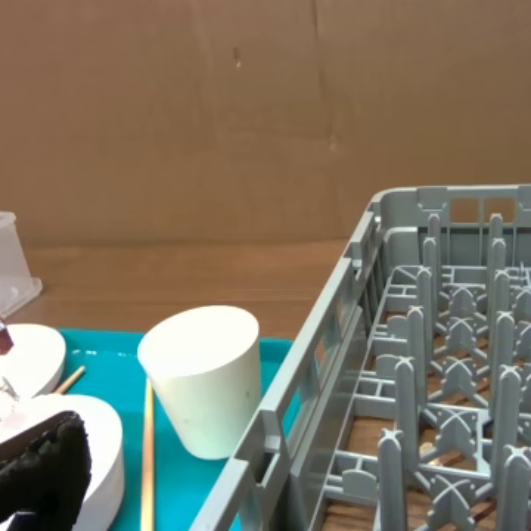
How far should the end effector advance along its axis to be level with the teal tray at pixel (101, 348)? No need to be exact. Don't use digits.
three hundred nineteen millimetres

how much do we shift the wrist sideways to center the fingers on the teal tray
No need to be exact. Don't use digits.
two hundred twelve millimetres left

